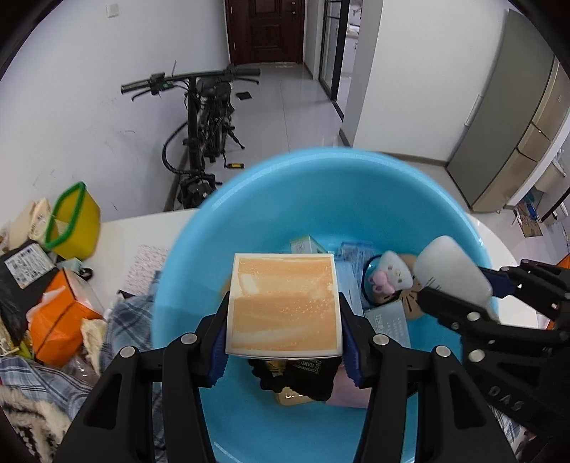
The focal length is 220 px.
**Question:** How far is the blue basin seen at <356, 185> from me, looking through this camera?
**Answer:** 19.1 centimetres

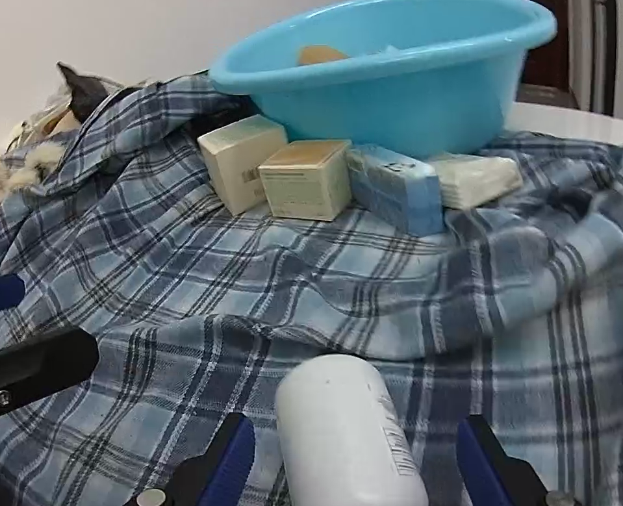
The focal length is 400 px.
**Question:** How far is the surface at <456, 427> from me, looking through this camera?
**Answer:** 13.1 centimetres

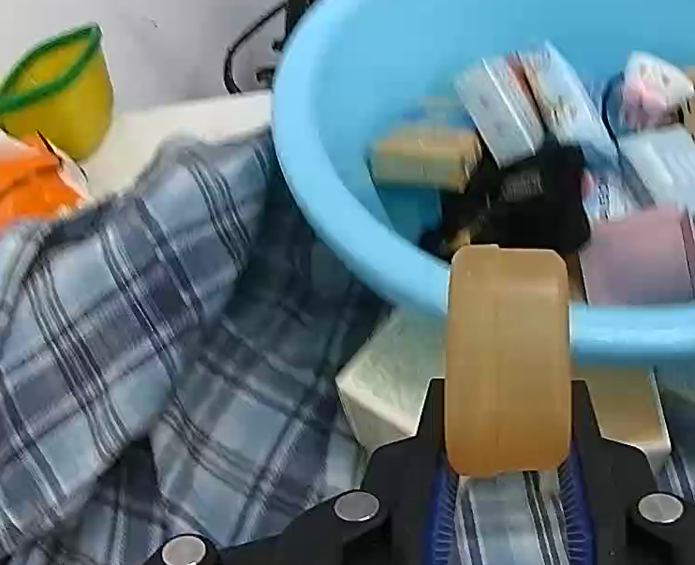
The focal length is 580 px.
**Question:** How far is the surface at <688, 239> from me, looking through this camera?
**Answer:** 23.5 centimetres

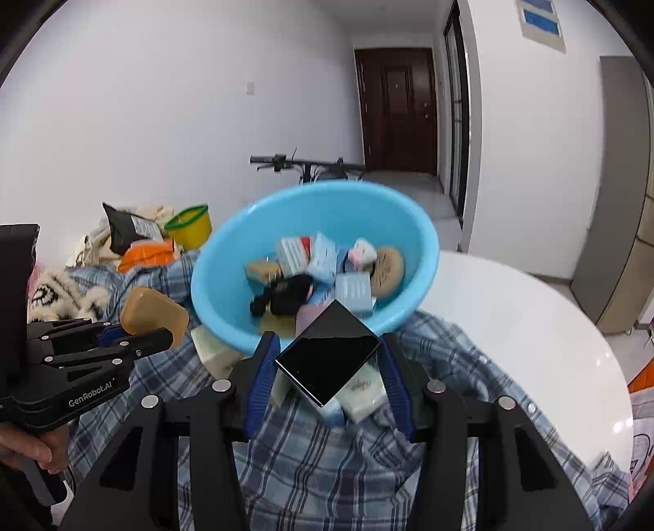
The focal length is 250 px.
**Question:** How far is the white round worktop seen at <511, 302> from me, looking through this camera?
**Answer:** 34.2 centimetres

